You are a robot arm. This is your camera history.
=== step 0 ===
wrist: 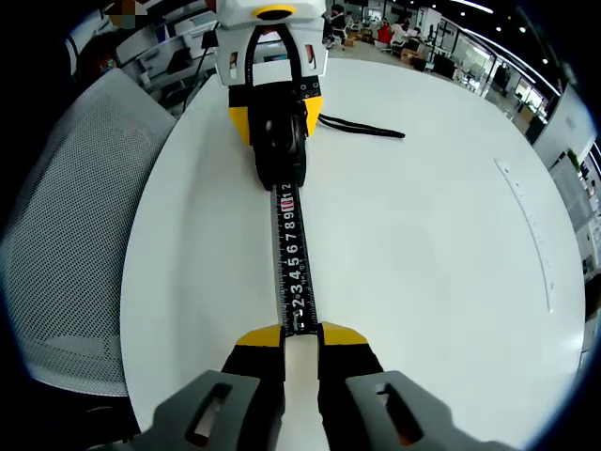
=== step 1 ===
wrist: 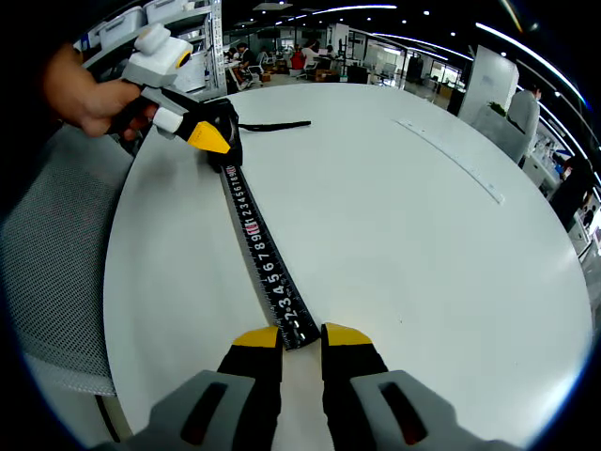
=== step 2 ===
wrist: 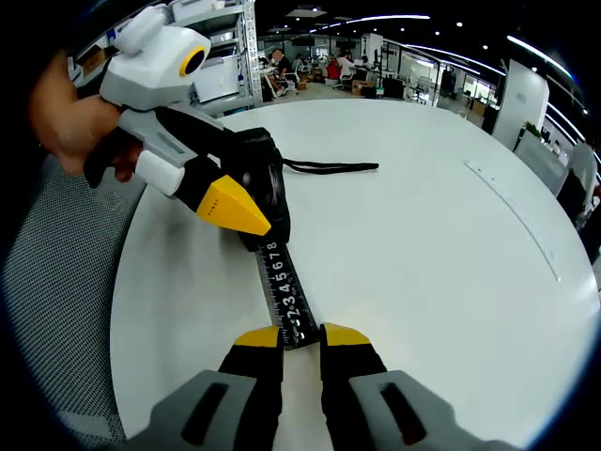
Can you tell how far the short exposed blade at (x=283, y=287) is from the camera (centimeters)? About 13.1 cm
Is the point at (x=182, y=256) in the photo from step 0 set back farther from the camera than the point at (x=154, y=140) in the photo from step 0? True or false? False
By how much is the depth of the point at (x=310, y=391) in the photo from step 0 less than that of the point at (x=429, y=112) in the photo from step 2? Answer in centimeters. 42.2 cm
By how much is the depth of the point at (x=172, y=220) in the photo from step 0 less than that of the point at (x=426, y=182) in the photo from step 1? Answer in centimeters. 5.9 cm
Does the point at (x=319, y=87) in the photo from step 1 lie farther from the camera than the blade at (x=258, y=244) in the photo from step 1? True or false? True
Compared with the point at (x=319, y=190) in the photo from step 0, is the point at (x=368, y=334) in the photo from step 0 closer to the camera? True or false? True
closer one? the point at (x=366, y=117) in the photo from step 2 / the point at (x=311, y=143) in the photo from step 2 The point at (x=311, y=143) in the photo from step 2
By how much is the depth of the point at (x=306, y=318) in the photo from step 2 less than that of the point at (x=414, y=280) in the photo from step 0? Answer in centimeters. 2.7 cm
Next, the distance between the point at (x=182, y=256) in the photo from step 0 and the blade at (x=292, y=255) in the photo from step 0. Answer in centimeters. About 10.2 cm
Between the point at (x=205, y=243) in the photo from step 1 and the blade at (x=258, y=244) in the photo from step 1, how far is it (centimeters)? About 5.6 cm
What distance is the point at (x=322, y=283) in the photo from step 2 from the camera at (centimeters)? About 14.5 cm
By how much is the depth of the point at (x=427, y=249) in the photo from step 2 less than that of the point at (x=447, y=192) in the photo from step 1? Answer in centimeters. 6.4 cm
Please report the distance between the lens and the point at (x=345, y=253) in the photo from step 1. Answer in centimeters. About 16.2 cm
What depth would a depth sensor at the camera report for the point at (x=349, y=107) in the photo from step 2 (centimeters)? About 45.8 cm
